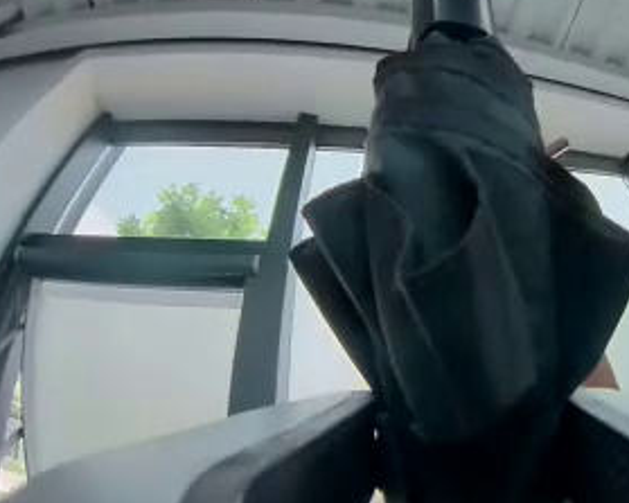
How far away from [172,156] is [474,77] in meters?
1.617

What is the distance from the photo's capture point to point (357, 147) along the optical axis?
1.433 meters

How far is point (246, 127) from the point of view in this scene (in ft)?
4.967

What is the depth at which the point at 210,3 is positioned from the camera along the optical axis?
1.356 metres

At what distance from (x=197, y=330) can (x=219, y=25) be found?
1138 mm

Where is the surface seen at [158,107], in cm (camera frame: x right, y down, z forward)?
(-72.4, -60.7, 152.3)

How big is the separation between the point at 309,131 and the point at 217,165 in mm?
408

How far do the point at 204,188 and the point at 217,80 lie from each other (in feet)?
1.437

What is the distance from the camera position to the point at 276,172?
1412 mm

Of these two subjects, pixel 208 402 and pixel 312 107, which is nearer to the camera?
pixel 208 402

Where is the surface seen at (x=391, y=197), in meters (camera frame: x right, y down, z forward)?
(0.020, -0.015, 0.090)

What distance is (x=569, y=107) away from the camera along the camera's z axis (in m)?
1.143

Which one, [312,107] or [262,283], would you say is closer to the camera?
[262,283]

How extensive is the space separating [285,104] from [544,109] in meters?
1.156

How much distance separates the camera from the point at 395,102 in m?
0.099

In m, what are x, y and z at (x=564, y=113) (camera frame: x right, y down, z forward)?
(1.097, -0.649, 1.180)

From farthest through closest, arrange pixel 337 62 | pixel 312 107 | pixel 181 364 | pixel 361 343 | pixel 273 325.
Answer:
pixel 312 107 > pixel 337 62 > pixel 181 364 > pixel 273 325 > pixel 361 343

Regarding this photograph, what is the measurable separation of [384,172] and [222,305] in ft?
3.354

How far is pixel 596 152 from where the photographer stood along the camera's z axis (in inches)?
51.15

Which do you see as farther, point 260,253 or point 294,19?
point 294,19

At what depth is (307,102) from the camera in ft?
4.600

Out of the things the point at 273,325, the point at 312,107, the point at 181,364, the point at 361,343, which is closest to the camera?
the point at 361,343

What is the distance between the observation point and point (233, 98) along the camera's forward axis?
143.9cm
